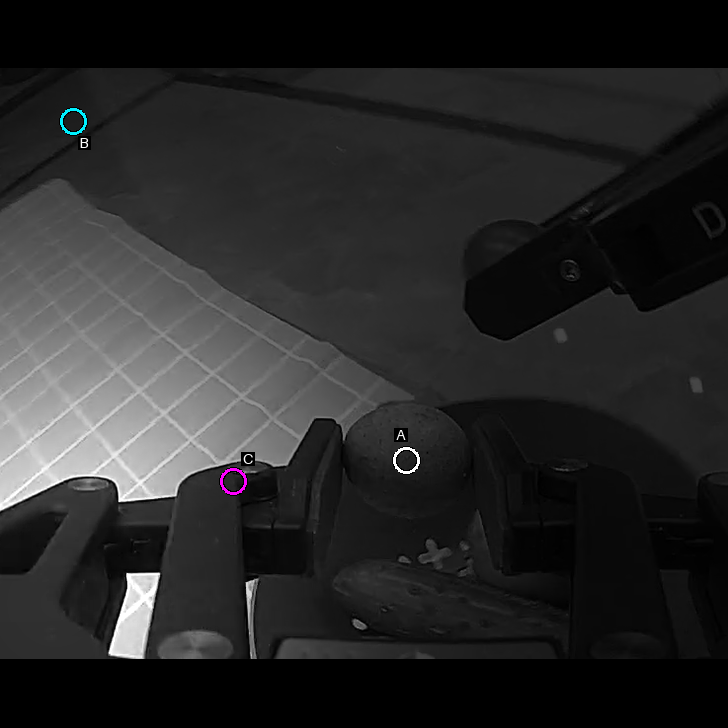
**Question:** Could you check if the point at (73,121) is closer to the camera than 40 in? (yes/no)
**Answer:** no

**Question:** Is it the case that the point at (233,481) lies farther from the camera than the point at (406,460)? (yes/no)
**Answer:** no

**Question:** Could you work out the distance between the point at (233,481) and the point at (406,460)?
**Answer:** approximately 1.5 in

